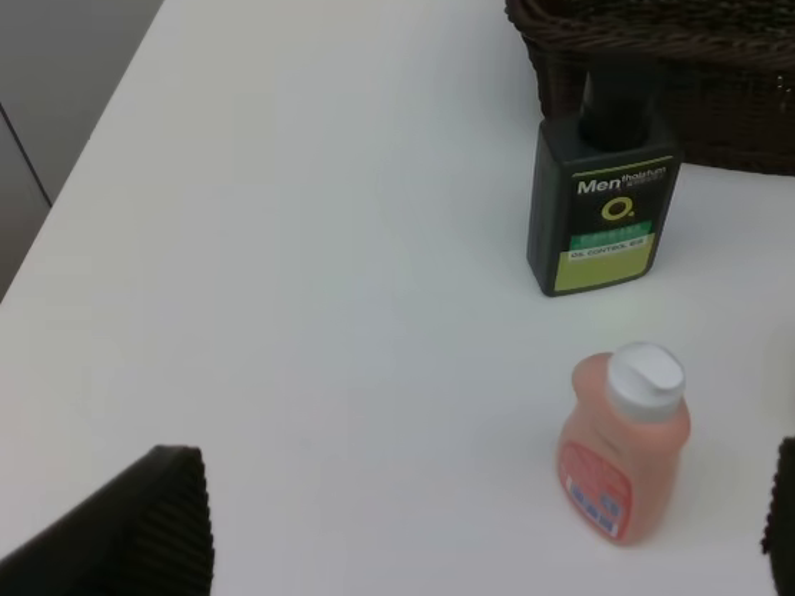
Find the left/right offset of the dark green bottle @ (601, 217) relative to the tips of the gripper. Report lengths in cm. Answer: Right by 7.4cm
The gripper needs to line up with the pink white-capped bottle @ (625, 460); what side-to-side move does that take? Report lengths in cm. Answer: Right by 6.9cm
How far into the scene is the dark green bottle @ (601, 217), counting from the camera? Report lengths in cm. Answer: 48.2cm
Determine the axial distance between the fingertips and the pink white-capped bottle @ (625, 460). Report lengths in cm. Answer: 21.6cm
